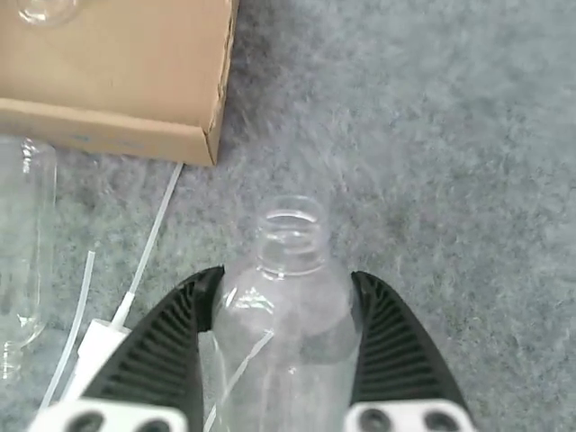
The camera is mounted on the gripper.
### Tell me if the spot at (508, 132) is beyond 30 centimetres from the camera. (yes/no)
No.

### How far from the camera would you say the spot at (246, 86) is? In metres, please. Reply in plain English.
The depth of the spot at (246, 86) is 0.245 metres.

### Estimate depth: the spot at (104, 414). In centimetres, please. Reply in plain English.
Looking through the camera, the spot at (104, 414) is about 7.4 centimetres away.

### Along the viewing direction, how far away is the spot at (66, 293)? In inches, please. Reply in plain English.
Looking through the camera, the spot at (66, 293) is about 8.2 inches away.

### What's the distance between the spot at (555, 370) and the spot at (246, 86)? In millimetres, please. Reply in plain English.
The spot at (555, 370) and the spot at (246, 86) sit about 243 millimetres from each other.

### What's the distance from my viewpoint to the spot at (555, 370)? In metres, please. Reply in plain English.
The estimated depth of the spot at (555, 370) from the camera is 0.229 metres.

